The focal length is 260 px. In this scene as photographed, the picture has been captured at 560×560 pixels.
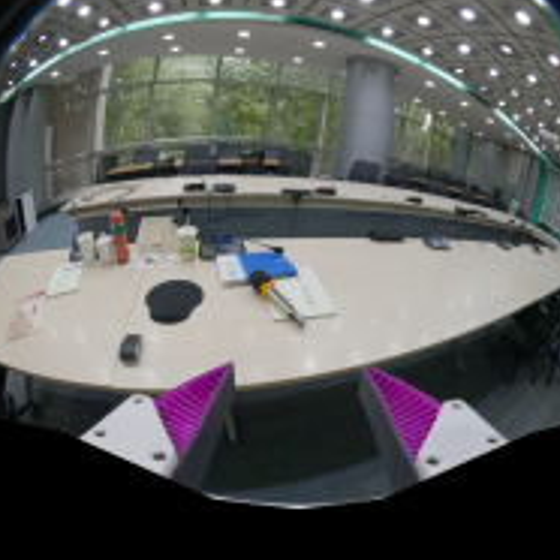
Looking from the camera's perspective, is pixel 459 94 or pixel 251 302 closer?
pixel 251 302

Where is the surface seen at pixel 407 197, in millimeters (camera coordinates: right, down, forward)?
(1524, -990, 2786)

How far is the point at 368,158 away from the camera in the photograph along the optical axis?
13.092ft

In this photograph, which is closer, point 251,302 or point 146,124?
point 251,302

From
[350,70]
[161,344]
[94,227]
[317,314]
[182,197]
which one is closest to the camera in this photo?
[161,344]

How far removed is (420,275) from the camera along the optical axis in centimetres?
115.4

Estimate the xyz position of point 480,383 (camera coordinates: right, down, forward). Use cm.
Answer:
(147.4, 80.6, 141.9)

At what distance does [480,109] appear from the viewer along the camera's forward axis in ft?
12.91

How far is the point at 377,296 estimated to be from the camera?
0.97m

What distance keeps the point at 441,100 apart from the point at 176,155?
6505mm

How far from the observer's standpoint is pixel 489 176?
22.375 ft

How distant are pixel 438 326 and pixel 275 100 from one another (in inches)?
232.04

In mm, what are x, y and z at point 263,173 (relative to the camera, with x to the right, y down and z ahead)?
(-271, -1626, 3796)

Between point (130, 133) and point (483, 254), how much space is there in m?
6.26

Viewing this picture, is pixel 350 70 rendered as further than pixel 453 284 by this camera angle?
Yes

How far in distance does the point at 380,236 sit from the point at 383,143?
3.41 m

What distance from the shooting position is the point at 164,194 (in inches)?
79.36

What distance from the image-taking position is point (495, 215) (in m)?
3.37

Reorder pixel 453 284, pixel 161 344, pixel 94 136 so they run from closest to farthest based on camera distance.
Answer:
pixel 161 344, pixel 453 284, pixel 94 136

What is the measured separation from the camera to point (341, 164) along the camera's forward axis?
14.048ft

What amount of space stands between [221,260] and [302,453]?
1016 millimetres

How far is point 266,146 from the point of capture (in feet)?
17.66

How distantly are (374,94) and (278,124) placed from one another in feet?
8.24
